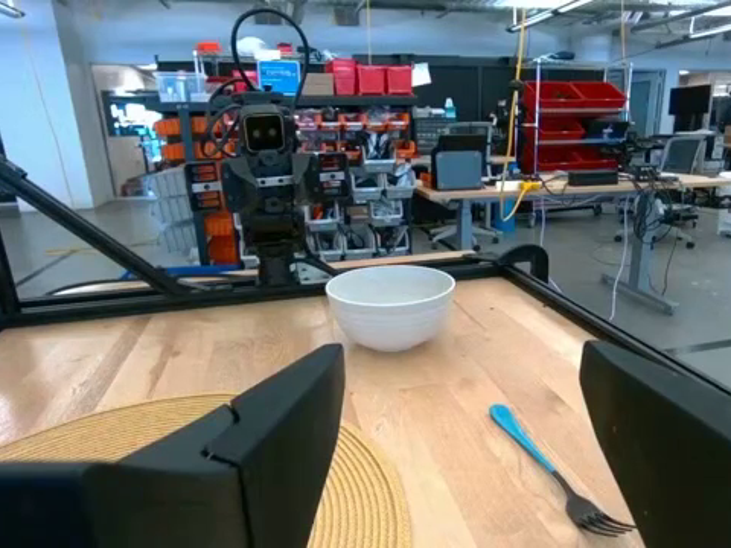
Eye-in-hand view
**Is pixel (273, 175) more distant from the camera than 82 cm? Return a boolean.**
false

**How far into the scene is the fork at pixel (549, 463), counting from the camera?**
About 35 cm from the camera.

**Which of these two is further from the camera: pixel (605, 364), pixel (250, 355)?**
That's pixel (250, 355).

**How far back from the lens is pixel (648, 145)?**
Estimated at 311 cm.

